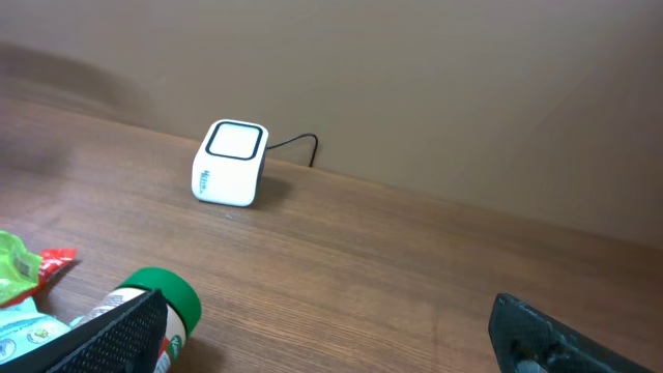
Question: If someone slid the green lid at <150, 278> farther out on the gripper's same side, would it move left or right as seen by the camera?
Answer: left

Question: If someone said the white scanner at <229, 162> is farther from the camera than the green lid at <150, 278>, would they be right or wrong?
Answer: right

